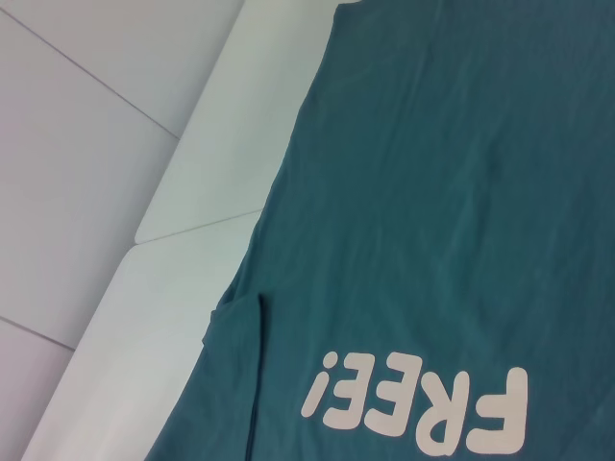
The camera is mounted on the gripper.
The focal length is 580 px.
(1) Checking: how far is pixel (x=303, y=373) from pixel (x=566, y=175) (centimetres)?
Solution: 23.4 centimetres
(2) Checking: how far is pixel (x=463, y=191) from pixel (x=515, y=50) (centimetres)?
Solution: 13.1 centimetres
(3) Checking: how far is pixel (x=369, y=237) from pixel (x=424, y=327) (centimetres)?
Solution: 11.1 centimetres
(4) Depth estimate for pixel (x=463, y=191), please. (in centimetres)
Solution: 42.4 centimetres
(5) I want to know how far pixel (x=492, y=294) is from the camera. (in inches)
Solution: 14.2 inches
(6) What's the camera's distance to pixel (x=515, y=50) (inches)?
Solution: 18.3 inches
